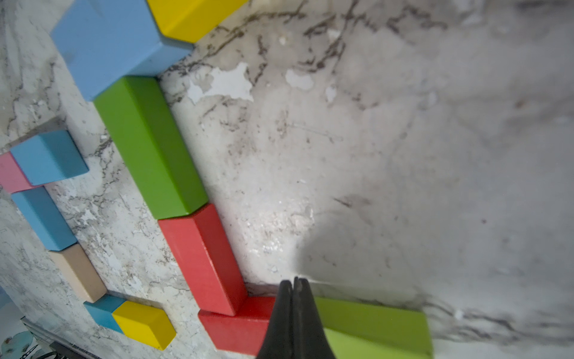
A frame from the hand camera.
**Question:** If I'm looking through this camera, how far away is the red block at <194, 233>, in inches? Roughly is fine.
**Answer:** 4 in

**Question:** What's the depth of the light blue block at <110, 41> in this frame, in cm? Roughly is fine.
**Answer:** 8 cm

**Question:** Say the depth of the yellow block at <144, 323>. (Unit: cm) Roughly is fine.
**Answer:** 17 cm

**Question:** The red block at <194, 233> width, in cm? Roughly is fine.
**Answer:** 3 cm

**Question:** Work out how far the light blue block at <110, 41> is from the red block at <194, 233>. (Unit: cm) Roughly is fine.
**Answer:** 8 cm

